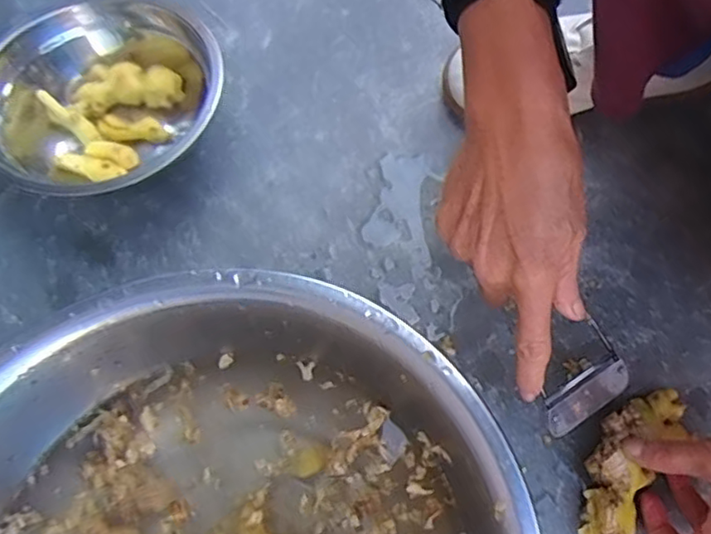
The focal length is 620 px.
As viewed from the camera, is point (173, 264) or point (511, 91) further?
point (173, 264)

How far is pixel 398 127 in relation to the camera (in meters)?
0.499

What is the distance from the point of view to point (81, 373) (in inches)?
14.46

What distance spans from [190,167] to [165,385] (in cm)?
18.1

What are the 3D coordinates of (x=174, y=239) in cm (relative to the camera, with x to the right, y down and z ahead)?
(-13.0, -2.0, 47.4)

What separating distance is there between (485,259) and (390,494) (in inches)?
5.86

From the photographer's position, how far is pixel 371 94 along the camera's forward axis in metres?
0.515

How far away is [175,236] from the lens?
475 millimetres

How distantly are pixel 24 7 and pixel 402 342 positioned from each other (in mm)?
470

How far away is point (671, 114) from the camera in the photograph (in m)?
0.476

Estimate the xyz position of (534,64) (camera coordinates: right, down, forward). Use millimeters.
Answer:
(84, -95, 285)

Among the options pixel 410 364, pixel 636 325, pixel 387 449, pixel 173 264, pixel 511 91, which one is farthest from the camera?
pixel 173 264

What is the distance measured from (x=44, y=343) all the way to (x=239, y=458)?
12.9cm

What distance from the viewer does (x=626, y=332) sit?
0.409 m

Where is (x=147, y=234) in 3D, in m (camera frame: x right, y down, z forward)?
(-0.149, -0.023, 0.477)

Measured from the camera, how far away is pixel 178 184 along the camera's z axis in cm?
49.3

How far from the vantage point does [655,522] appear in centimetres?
34.8

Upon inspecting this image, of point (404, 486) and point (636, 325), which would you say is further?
point (636, 325)

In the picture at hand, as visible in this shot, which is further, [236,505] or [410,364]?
[236,505]

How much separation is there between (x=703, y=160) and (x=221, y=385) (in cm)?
39.4

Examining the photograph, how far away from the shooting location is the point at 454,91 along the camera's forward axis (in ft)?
1.570

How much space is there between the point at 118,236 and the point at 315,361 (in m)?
0.189

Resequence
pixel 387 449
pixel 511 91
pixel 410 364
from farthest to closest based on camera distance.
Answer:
1. pixel 387 449
2. pixel 410 364
3. pixel 511 91
